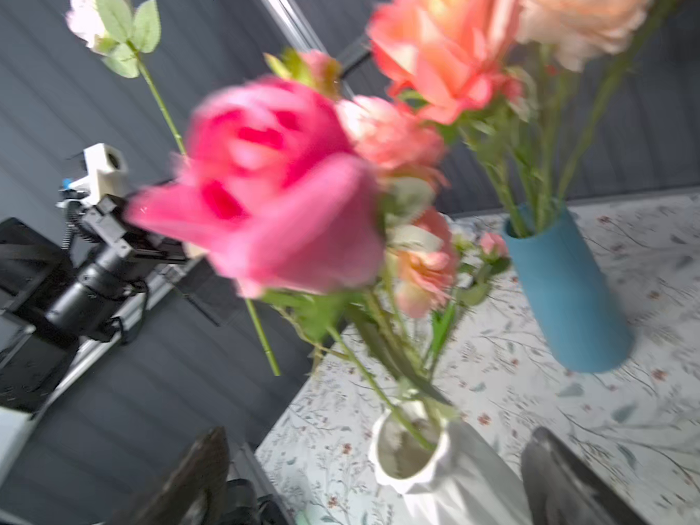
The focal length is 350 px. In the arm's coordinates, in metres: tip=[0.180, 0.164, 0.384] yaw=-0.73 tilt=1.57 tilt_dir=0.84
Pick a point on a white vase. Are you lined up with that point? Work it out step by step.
White vase: pixel (464, 492)
Going straight down, the gripper lands: below the picture
Gap right in the picture ≈ -0.039 m
Gap up in the picture ≈ 0.082 m
Picture right, in the arm's axes = (cos(yaw), sin(yaw)) = (cos(-0.73), sin(-0.73)) = (0.745, -0.667)
Picture up, in the arm's axes = (-sin(yaw), cos(yaw)) = (0.667, 0.745)
Move = gap right × picture right + gap up × picture up = -0.039 × (0.745, -0.667) + 0.082 × (0.667, 0.745) = (0.026, 0.087) m
New position = tip + move = (0.180, 0.164) + (0.026, 0.087) = (0.206, 0.251) m
Distance to move = √(0.026² + 0.087²) = 0.091 m
Lined up (within 0.02 m)? 0.091 ≥ 0.02, so no
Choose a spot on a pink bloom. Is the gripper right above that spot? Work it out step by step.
Pink bloom: pixel (441, 33)
Going straight down, the gripper lands: below the picture
Gap right in the picture ≈ 0.080 m
Gap up in the picture ≈ 0.115 m
Picture right, in the arm's axes = (cos(yaw), sin(yaw)) = (cos(-0.73), sin(-0.73)) = (0.745, -0.667)
Picture up, in the arm's axes = (-sin(yaw), cos(yaw)) = (0.667, 0.745)
Move = gap right × picture right + gap up × picture up = 0.080 × (0.745, -0.667) + 0.115 × (0.667, 0.745) = (0.136, 0.032) m
New position = tip + move = (0.180, 0.164) + (0.136, 0.032) = (0.316, 0.196) m
Distance to move = √(0.136² + 0.032²) = 0.140 m
Lined up (within 0.02 m)? 0.140 ≥ 0.02, so no
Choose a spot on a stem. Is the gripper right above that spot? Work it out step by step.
Stem: pixel (399, 414)
Going straight down, the gripper lands: below the picture
Gap right in the picture ≈ -0.066 m
Gap up in the picture ≈ 0.131 m
Picture right, in the arm's axes = (cos(yaw), sin(yaw)) = (cos(-0.73), sin(-0.73)) = (0.745, -0.667)
Picture up, in the arm's axes = (-sin(yaw), cos(yaw)) = (0.667, 0.745)
Move = gap right × picture right + gap up × picture up = -0.066 × (0.745, -0.667) + 0.131 × (0.667, 0.745) = (0.038, 0.142) m
New position = tip + move = (0.180, 0.164) + (0.038, 0.142) = (0.218, 0.306) m
Distance to move = √(0.038² + 0.142²) = 0.147 m
Lined up (within 0.02 m)? 0.147 ≥ 0.02, so no
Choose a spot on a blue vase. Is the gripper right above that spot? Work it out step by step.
Blue vase: pixel (575, 306)
Going straight down, the gripper lands: below the picture
Gap right in the picture ≈ 0.109 m
Gap up in the picture ≈ 0.260 m
Picture right, in the arm's axes = (cos(yaw), sin(yaw)) = (cos(-0.73), sin(-0.73)) = (0.745, -0.667)
Picture up, in the arm's axes = (-sin(yaw), cos(yaw)) = (0.667, 0.745)
Move = gap right × picture right + gap up × picture up = 0.109 × (0.745, -0.667) + 0.260 × (0.667, 0.745) = (0.255, 0.121) m
New position = tip + move = (0.180, 0.164) + (0.255, 0.121) = (0.435, 0.285) m
Distance to move = √(0.255² + 0.121²) = 0.282 m
Lined up (within 0.02 m)? 0.282 ≥ 0.02, so no
